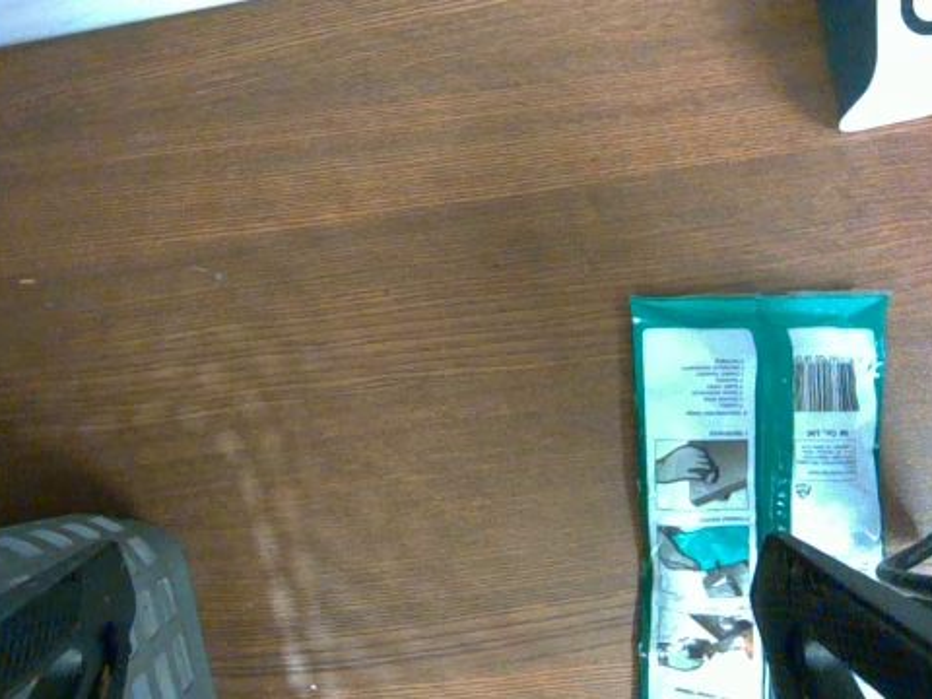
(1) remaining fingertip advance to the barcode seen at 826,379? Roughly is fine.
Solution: 9 in ahead.
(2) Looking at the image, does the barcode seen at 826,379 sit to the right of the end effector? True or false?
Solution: True
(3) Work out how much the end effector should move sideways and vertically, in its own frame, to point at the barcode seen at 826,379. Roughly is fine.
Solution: You'd move 8 in to the right and 4 in down.
